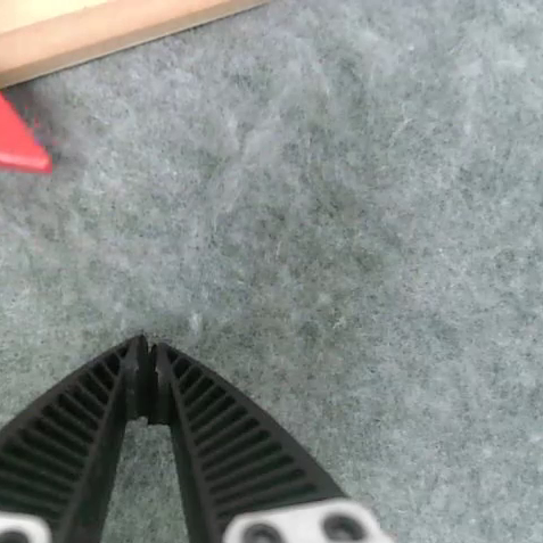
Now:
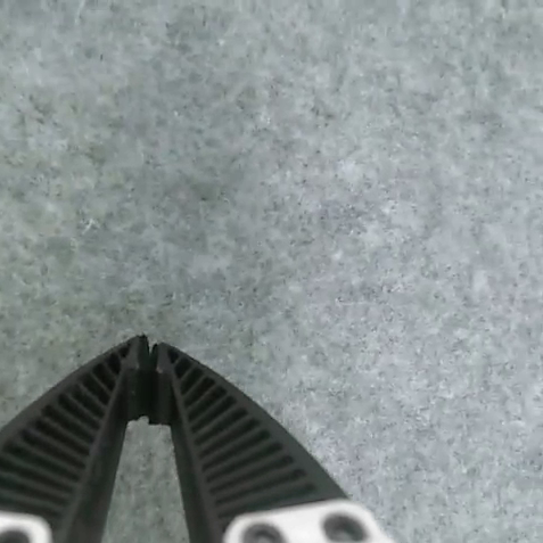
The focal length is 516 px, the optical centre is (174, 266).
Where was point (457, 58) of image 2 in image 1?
out of view
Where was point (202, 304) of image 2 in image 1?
[404, 433]
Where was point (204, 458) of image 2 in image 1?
on the gripper
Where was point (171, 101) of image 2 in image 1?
[441, 238]
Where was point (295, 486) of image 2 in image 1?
on the gripper
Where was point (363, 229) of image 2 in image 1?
out of view
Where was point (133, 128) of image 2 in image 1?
[403, 250]
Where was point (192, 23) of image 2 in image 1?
[483, 176]
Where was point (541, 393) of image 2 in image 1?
out of view
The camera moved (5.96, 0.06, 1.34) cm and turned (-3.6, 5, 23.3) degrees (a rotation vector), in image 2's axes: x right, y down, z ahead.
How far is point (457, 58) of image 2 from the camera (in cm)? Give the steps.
Same point in image 1: out of view, so can't triangulate
Depth: about 19.2 cm
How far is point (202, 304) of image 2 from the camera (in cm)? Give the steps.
Same point in image 1: (404, 433)
Lens distortion: small
Corrected for the turn = (404, 433) rotated by (3.6, -5, -23.3) degrees = (389, 303)
Parallax in x = 389 - 202 = 187 px
Pixels from centre = 389 - 174 = 215 px
Depth = (focal length * move right - pixels from centre * move ahead) / parallax = (516 * 5.96 - 215 * 1.34) / 187 = (3075.36 - 288.1) / 187 = 2787.26 / 187 = 14.9 cm
